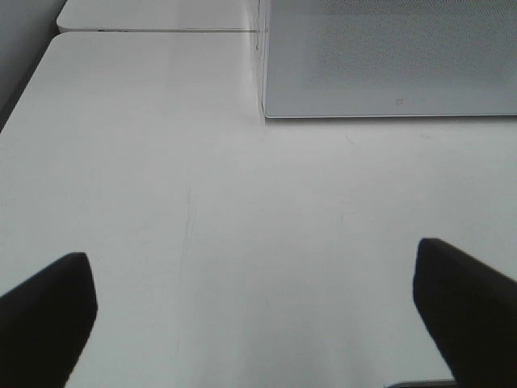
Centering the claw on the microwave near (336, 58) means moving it 98 millimetres right and 35 millimetres up.
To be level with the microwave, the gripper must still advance 379 millimetres.
